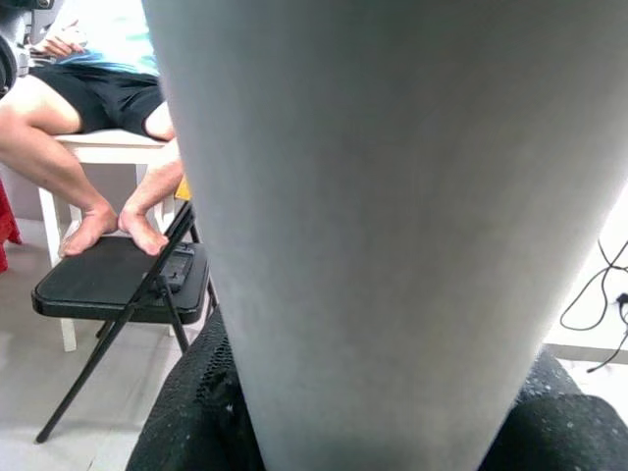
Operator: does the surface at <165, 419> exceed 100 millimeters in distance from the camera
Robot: No
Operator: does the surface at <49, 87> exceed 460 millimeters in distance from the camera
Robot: Yes
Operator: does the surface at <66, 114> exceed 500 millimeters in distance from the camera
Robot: Yes
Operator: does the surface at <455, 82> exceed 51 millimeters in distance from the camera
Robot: No
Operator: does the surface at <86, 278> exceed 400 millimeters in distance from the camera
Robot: Yes
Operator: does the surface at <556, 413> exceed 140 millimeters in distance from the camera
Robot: No
